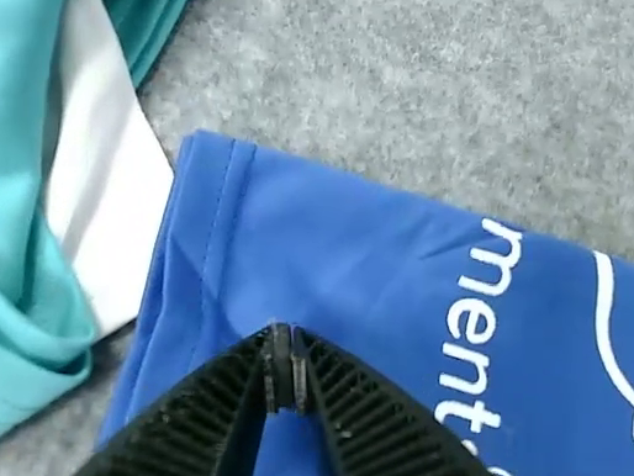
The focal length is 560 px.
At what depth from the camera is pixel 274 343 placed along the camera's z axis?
123 mm

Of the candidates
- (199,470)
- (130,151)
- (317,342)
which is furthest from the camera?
(130,151)

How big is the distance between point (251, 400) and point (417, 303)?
6.1 cm

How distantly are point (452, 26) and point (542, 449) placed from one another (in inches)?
4.89

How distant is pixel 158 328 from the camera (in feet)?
0.46

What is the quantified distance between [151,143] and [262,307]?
5.3cm

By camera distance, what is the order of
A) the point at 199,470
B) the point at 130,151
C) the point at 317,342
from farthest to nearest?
the point at 130,151 > the point at 317,342 > the point at 199,470

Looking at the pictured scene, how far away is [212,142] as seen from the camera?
0.15m

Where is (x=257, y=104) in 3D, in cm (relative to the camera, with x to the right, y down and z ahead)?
(-1.7, -3.8, 16.0)

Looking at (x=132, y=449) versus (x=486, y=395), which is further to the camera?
(x=486, y=395)

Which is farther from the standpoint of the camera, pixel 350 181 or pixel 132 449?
pixel 350 181

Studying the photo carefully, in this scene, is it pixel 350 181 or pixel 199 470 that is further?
pixel 350 181

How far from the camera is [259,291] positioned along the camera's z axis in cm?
14.8

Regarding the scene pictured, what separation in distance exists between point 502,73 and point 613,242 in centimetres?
6.0

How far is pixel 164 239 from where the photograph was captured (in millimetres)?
145

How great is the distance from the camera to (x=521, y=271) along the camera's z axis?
156mm

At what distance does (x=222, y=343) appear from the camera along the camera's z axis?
14.4 centimetres

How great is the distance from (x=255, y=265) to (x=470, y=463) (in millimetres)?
79

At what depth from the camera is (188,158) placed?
0.485 feet

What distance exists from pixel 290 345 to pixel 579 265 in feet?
0.29

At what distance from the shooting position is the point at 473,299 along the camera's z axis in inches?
6.05

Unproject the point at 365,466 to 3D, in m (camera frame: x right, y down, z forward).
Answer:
(0.008, 0.035, 0.087)

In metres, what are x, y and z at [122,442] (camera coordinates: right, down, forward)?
(-0.031, 0.033, 0.090)
